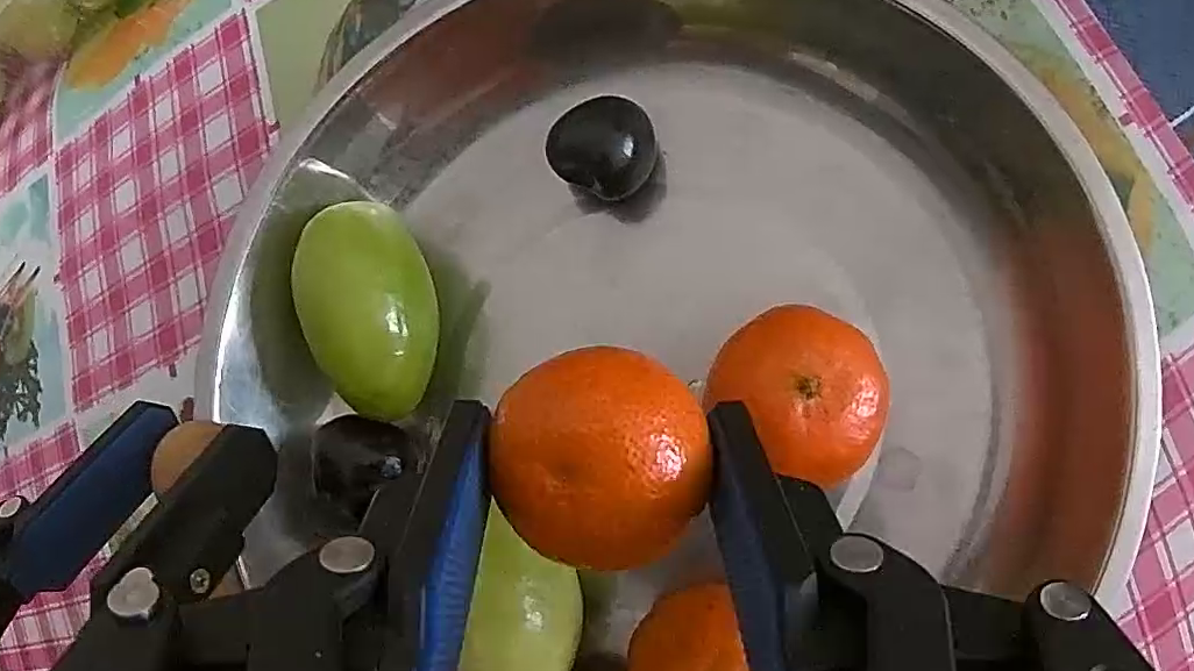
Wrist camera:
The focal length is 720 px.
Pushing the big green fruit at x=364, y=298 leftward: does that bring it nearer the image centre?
no
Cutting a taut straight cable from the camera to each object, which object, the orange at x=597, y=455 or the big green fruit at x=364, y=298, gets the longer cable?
the big green fruit
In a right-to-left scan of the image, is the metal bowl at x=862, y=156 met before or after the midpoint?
before
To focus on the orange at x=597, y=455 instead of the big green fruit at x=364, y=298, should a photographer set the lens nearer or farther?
nearer
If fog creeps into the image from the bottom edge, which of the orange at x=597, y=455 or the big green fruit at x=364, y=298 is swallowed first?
the orange
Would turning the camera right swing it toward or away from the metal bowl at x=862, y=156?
toward
